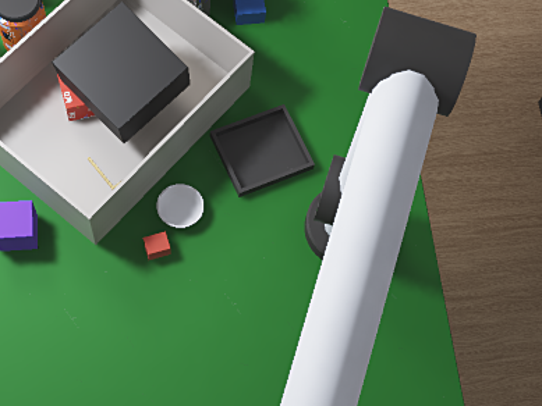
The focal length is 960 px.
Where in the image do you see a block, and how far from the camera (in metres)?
[250,7], 1.748 metres

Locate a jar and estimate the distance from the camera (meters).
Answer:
(17, 10), 1.597 meters

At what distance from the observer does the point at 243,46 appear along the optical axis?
5.306 ft

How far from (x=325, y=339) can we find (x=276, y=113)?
0.71 meters

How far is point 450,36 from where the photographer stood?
3.803ft

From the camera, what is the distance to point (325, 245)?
5.203ft

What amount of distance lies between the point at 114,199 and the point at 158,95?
0.596 ft

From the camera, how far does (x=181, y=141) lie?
1606 millimetres

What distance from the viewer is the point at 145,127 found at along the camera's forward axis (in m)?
1.68

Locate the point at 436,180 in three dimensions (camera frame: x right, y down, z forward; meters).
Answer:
(0.431, -0.060, 2.510)

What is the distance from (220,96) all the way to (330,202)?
0.981ft

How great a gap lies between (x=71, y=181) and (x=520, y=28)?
1566 millimetres

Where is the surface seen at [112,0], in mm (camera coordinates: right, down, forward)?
(-288, -367, 1751)

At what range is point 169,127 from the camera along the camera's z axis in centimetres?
167.9

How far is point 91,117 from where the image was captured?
1673 mm

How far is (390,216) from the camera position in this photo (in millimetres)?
1107
